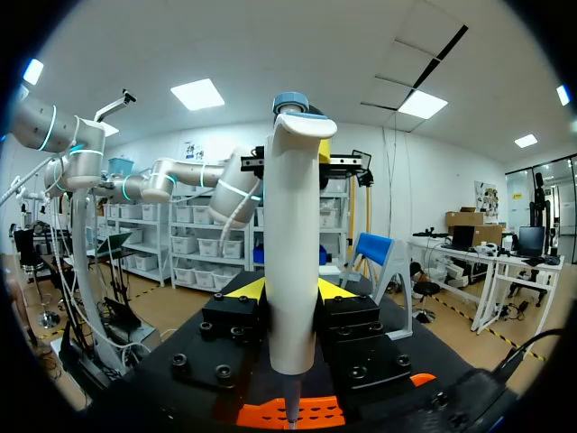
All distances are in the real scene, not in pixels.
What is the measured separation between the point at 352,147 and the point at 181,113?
2.761m

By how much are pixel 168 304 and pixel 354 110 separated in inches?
141.00

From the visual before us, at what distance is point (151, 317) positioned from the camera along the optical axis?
1.319 meters

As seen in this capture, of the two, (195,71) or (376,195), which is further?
(376,195)

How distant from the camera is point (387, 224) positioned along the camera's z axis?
8.732 feet

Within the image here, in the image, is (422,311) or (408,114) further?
(408,114)

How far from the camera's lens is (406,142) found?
2.756 meters

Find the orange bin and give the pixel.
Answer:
(315, 415)

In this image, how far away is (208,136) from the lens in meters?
2.830

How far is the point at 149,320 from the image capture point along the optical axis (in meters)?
1.259

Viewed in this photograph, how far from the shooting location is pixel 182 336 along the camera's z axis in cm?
34.5

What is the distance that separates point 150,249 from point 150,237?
601 millimetres

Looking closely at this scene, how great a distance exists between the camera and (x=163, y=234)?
2.612m

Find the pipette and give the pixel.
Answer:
(293, 261)

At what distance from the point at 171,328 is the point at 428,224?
385.7 cm

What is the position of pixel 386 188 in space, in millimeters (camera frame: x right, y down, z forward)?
(1462, -343, 2701)

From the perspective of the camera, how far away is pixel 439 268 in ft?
7.488

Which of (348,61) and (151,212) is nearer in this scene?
(348,61)

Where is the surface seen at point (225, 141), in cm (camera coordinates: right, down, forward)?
(-108.2, -113.4, 281.8)
